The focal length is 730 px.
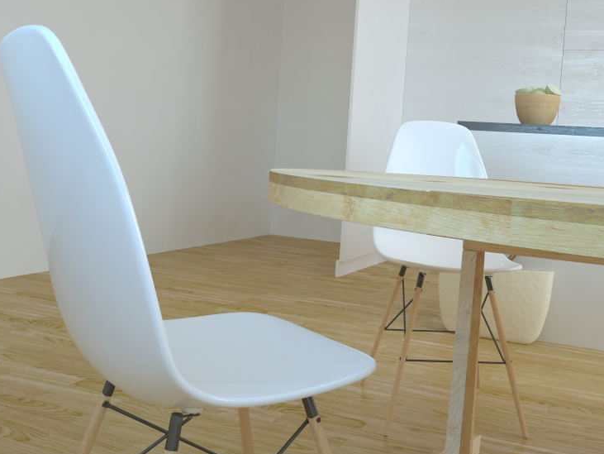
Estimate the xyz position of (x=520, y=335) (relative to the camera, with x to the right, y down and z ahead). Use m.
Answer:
(0.94, 0.46, 3.11)

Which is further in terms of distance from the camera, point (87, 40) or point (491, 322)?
point (87, 40)

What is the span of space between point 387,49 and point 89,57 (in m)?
1.92

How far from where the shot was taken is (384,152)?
5011mm

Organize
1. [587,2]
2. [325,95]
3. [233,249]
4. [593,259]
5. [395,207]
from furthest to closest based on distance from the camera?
[325,95], [233,249], [587,2], [593,259], [395,207]

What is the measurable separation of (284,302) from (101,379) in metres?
1.43

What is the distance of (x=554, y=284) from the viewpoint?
316cm

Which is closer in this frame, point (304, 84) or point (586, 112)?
point (586, 112)

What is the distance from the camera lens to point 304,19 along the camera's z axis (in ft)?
20.4

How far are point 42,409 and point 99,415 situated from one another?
111 centimetres

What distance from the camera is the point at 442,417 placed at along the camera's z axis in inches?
87.0

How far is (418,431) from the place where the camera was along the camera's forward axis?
2.09m

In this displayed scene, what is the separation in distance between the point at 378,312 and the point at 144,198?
2007mm

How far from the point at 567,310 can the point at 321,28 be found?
3.79 meters

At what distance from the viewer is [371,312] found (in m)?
3.60

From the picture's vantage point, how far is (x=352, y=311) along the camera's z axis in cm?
359

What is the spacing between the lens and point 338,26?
6095 millimetres

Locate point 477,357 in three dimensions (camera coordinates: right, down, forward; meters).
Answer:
(0.39, 0.29, 1.63)

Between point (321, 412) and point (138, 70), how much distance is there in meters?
3.13

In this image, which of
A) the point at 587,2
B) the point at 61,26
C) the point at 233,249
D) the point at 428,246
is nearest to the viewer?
the point at 428,246

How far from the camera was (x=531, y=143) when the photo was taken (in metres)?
3.16

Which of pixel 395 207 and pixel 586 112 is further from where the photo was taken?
pixel 586 112

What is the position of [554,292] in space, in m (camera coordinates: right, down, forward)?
(1.11, 0.29, 3.16)
